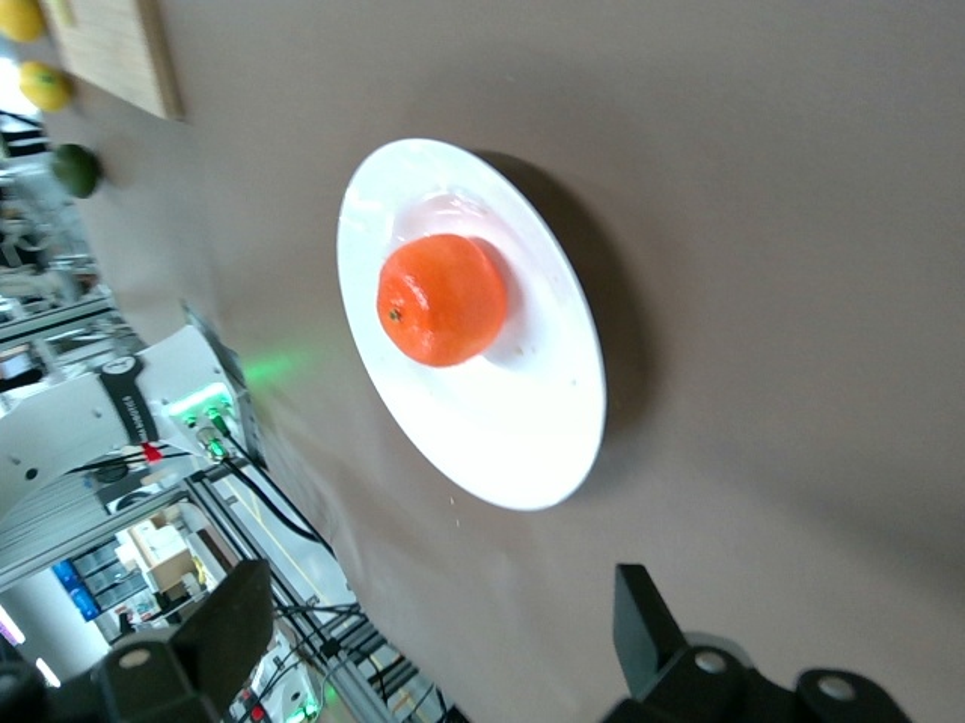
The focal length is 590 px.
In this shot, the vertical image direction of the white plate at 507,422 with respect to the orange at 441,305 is down.
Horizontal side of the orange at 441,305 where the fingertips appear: right
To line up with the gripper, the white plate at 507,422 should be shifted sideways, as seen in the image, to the left.
